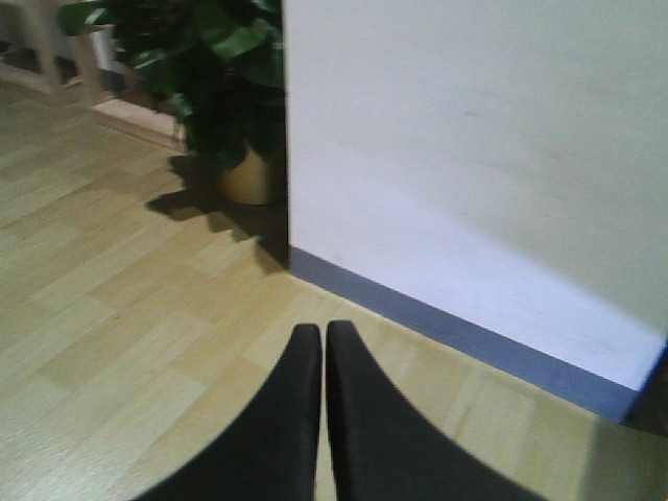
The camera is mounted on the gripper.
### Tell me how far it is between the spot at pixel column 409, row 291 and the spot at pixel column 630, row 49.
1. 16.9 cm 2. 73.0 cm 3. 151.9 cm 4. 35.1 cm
2

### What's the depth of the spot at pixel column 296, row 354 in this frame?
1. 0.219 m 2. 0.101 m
2

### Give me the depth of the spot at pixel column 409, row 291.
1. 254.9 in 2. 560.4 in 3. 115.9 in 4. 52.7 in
4

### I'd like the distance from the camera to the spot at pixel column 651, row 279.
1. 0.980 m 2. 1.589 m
1

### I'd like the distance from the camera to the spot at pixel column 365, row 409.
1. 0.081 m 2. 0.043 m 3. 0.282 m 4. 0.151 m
1

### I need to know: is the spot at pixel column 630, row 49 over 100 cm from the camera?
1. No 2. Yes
1

